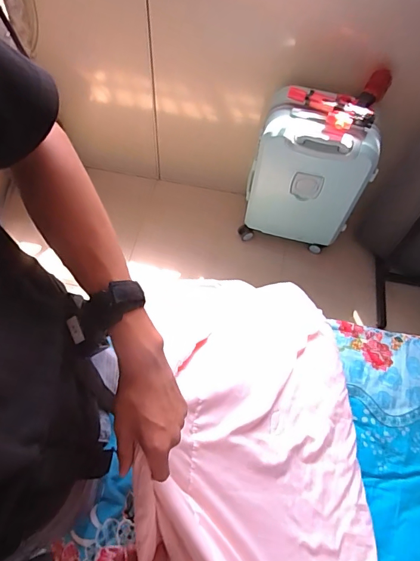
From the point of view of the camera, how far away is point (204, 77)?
1.987 meters

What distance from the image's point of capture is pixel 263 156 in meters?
1.264

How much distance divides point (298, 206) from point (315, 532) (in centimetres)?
95.3

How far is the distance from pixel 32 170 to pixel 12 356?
164mm

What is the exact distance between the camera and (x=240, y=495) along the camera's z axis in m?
0.599

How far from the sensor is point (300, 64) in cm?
161.7

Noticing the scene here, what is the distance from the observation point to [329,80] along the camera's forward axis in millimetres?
1562

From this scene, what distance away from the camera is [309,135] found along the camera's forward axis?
1.173m

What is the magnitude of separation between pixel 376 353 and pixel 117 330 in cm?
76.2

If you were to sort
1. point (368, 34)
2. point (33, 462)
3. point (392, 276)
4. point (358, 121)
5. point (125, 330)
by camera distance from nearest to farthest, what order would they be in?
point (33, 462) → point (125, 330) → point (358, 121) → point (368, 34) → point (392, 276)

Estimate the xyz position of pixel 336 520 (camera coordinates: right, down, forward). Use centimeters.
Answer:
(23.0, 43.7, 75.7)

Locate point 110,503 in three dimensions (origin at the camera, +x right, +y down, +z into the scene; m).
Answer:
(-0.194, 0.433, 0.804)

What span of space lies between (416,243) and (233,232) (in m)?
0.656

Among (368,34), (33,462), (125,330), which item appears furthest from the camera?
(368,34)

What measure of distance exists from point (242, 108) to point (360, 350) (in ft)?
4.792

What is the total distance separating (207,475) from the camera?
21.78 inches

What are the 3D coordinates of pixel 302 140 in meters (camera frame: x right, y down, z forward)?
(0.257, -0.391, 1.157)

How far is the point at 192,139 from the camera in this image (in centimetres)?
180.2

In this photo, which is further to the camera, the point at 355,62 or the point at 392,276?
the point at 392,276

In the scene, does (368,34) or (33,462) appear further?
(368,34)

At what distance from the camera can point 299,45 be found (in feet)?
5.046

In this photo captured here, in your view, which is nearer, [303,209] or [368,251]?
[303,209]

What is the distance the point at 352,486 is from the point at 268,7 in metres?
1.526
